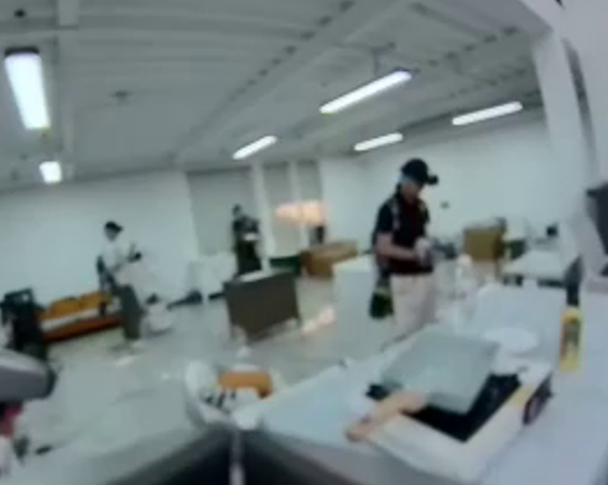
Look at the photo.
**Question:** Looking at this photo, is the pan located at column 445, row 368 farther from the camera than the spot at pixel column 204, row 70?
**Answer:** no

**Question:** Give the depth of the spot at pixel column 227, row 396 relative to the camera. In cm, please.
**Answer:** 187.0 cm

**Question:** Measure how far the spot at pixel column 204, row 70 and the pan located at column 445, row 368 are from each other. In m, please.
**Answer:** 3.270 m

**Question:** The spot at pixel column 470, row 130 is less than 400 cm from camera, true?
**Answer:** no

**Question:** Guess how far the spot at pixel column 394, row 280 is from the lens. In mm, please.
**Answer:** 2453 mm

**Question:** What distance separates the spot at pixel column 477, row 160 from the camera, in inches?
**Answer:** 246.5 in

